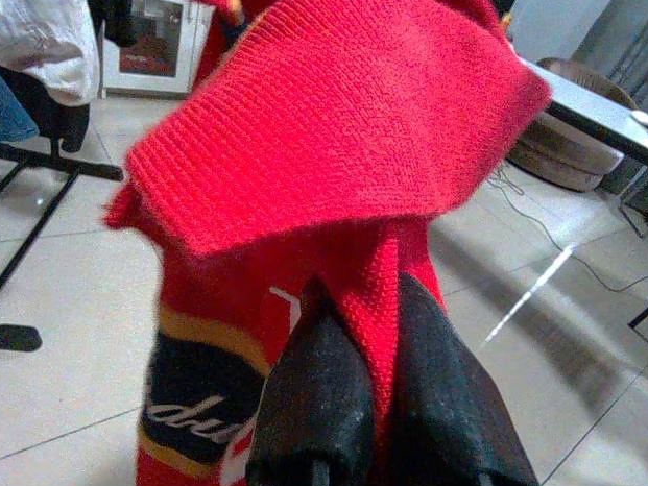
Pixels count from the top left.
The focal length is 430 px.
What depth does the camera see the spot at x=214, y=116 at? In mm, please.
64mm
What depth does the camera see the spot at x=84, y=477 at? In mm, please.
681mm
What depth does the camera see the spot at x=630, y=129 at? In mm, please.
1021mm
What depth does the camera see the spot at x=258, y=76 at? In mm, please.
67mm
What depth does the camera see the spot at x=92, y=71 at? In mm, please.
810mm
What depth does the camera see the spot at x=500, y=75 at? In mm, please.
102mm
